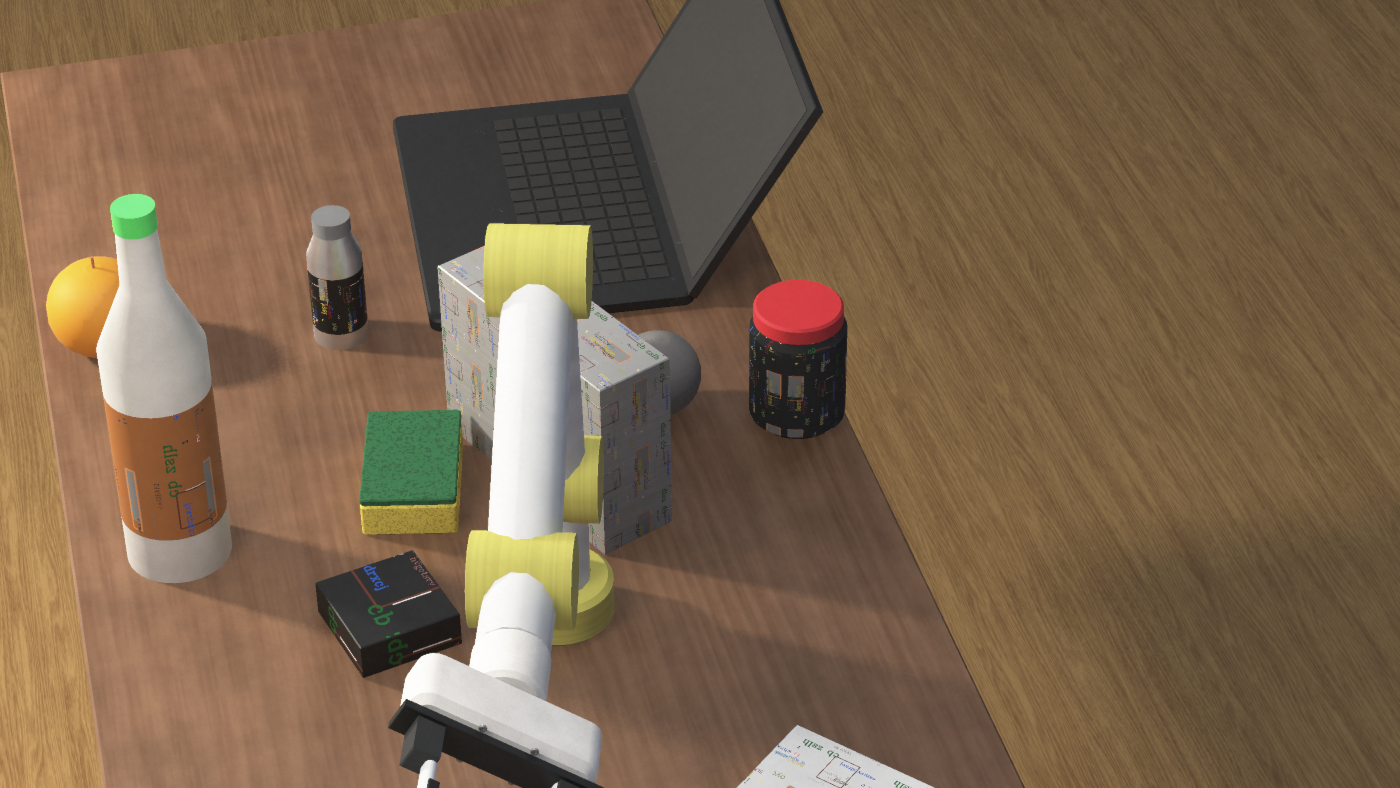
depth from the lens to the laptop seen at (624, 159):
2.70 m.
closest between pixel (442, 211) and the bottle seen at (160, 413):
The bottle seen at (160, 413).
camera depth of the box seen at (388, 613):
2.20 m.
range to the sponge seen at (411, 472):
2.32 m.
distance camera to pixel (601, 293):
2.54 m.
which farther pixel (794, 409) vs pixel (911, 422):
Pixel (911, 422).
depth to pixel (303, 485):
2.36 m.
